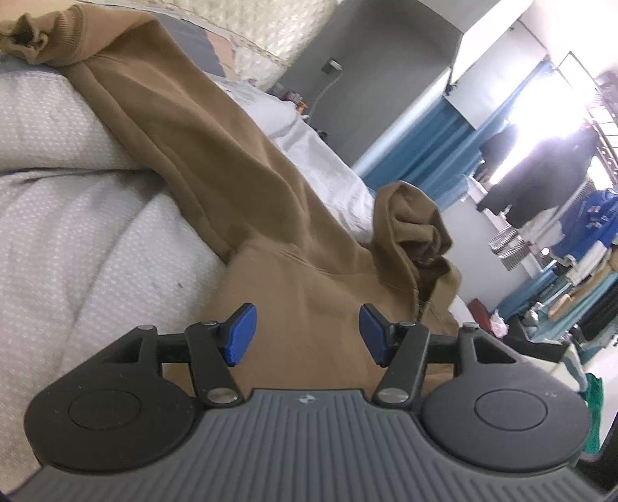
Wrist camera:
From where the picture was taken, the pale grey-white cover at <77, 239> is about 17.1 centimetres away.
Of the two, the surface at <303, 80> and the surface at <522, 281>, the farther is the surface at <522, 281>.
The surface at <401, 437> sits 4.7 centimetres from the camera.
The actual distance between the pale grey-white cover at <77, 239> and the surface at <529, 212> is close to 169.2 centimetres.
